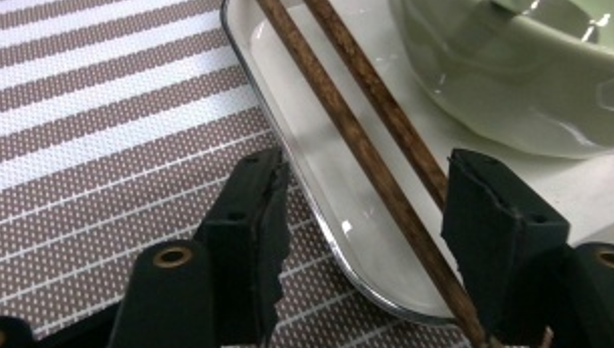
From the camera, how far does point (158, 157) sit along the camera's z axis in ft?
0.491

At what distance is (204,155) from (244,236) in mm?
83

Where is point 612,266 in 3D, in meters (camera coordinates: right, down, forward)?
(0.047, 0.014, 0.065)

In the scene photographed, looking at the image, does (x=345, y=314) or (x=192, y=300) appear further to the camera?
(x=345, y=314)

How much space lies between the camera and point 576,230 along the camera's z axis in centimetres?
13.2

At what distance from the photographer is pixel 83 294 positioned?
126mm

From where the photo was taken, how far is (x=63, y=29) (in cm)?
18.3

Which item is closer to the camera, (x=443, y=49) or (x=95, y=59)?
(x=443, y=49)

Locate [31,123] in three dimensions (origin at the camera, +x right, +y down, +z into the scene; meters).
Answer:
(-0.097, -0.018, 0.157)

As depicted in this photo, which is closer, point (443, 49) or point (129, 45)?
point (443, 49)

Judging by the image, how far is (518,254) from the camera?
0.071 metres

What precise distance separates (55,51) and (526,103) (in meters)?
0.172

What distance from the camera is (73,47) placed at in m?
0.177

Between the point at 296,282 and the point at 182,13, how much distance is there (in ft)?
0.419

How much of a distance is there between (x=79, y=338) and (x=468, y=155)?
7.9 centimetres

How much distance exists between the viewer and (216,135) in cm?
15.4

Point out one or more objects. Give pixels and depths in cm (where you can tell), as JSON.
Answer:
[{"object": "green bowl", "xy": [582, 39]}, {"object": "wooden chopsticks", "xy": [343, 117], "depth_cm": 13.2}]

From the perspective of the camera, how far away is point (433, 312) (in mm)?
106
